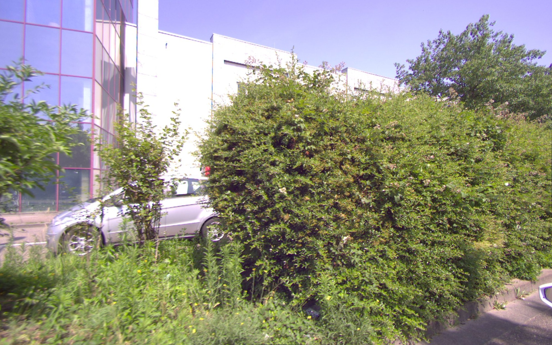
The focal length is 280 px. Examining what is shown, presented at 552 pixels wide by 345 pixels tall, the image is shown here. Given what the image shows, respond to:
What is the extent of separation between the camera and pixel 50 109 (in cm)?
221

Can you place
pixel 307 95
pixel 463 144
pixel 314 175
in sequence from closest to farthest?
1. pixel 314 175
2. pixel 307 95
3. pixel 463 144

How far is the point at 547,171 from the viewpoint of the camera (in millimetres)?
4956

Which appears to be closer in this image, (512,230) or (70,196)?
(70,196)

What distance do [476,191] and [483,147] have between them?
0.88 meters

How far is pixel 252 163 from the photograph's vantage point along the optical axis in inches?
108

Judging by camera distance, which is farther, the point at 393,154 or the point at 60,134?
the point at 393,154

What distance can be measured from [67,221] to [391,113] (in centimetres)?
396

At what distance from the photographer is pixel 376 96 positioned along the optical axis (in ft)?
12.7

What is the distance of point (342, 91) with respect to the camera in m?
3.28

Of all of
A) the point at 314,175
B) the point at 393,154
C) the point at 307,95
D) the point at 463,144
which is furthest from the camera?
the point at 463,144

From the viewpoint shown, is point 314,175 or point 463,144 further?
point 463,144

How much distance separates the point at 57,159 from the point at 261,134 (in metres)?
1.66

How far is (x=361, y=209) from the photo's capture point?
2.86 metres

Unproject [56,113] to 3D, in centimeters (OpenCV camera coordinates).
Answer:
(-175, -47, 223)

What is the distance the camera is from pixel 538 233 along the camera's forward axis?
4.12m

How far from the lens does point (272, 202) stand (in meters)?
2.69

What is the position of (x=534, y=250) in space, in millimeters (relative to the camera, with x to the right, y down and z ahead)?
(4148, 1184, 4570)

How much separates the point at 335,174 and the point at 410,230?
96 centimetres

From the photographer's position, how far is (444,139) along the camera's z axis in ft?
12.0

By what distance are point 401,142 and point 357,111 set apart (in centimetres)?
73

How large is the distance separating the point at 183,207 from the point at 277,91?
156 inches

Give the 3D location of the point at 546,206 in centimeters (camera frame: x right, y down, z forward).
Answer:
(438, 50, 461)
